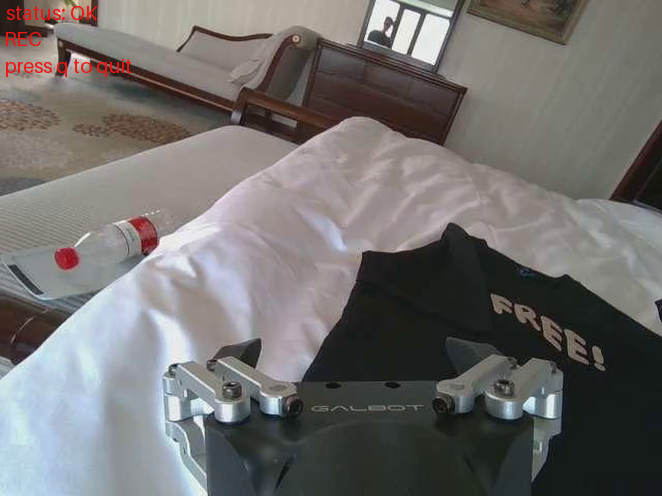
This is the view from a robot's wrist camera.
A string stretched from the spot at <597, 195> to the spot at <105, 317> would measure 413 centimeters.
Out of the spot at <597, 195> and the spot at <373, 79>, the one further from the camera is the spot at <597, 195>.
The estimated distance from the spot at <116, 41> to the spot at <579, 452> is 386 centimeters.
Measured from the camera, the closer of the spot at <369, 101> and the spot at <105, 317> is the spot at <105, 317>.
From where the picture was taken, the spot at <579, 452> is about 38 centimeters away.
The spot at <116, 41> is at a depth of 316 centimeters.
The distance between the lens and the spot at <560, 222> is 117 centimeters.
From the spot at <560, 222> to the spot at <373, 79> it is 227 centimeters.
